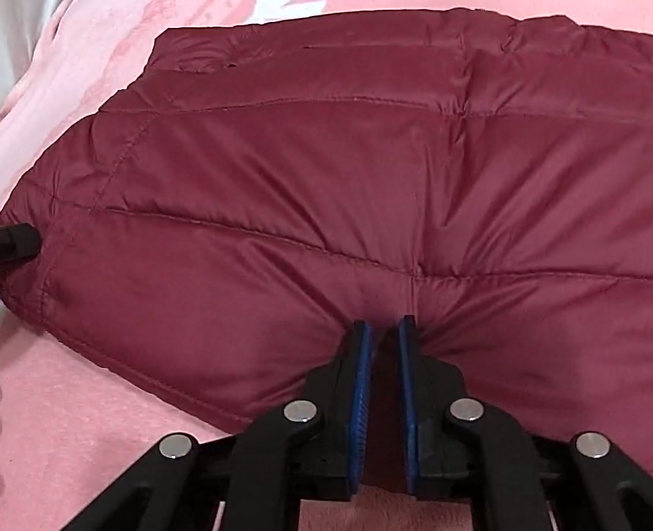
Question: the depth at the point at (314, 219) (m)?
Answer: Approximately 0.141m.

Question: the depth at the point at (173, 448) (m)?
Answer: Approximately 0.070m.

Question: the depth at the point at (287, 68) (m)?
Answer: Approximately 0.186m.

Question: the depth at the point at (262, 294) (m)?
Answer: Approximately 0.137m.

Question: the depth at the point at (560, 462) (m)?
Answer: Approximately 0.063m.

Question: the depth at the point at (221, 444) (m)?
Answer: Approximately 0.077m.

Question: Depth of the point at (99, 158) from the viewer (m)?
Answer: About 0.191m from the camera.

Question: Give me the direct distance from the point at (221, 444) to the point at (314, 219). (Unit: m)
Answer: It's about 0.085m.

